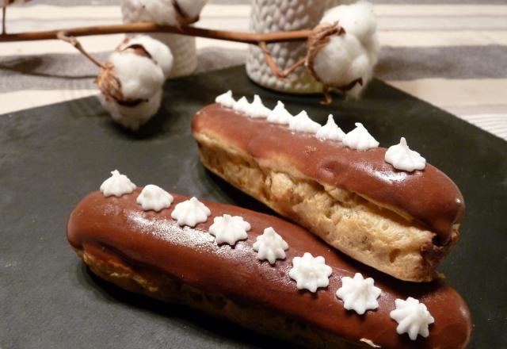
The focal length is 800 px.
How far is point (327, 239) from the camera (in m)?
0.352
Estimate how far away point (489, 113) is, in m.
0.526
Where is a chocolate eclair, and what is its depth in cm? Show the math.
Position in the image: (337, 191)
Edges: (192, 124), (453, 243)
Apparent size = √((453 - 192)² + (243 - 124)²) = 287 px
True size ≈ 12.4 cm
Distance = focal length · true size / apparent size = 800 · 12.4 / 287 = 34.6 cm
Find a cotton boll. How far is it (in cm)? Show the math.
Position in the image: (133, 111)
Edges: (109, 113), (159, 107)
Apparent size = √((159 - 109)² + (113 - 107)²) = 50 px
True size ≈ 3.0 cm
Distance = focal length · true size / apparent size = 800 · 3.0 / 50 = 48.0 cm
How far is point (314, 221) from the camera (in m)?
0.359
